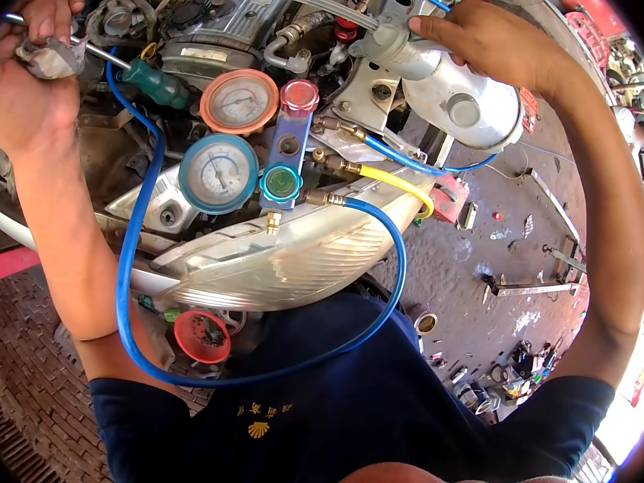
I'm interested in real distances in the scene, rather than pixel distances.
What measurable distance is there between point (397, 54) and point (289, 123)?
0.133m

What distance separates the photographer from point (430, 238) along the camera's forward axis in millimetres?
1519

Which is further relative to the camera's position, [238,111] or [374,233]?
[374,233]

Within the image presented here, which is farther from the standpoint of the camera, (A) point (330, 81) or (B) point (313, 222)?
(A) point (330, 81)

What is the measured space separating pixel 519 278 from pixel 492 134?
2048 mm

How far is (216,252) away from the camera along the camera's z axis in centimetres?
25.8

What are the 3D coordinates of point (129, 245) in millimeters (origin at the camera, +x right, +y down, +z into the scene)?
(-138, 3, 137)

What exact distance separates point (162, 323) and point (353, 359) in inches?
69.19

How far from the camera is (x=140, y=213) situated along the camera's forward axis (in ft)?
0.488

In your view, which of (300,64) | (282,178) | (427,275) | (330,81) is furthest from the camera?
(427,275)

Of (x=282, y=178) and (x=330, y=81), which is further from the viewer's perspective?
(x=330, y=81)

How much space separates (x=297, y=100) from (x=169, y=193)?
0.180 meters

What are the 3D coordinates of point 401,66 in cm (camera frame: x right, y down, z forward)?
(8.4, -18.0, 19.8)

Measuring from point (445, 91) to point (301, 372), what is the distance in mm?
362

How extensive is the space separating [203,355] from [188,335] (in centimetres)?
16.8

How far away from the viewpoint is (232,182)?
0.750 feet

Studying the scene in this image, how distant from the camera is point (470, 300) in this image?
5.467ft

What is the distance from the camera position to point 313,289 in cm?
35.9

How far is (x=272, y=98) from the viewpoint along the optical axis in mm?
216

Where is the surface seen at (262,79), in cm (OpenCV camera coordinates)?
(-6.0, -16.9, 21.2)

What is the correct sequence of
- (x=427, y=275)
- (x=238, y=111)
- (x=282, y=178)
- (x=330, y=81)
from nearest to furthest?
(x=282, y=178)
(x=238, y=111)
(x=330, y=81)
(x=427, y=275)

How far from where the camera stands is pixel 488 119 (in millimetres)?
241

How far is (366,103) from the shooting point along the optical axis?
0.279 m
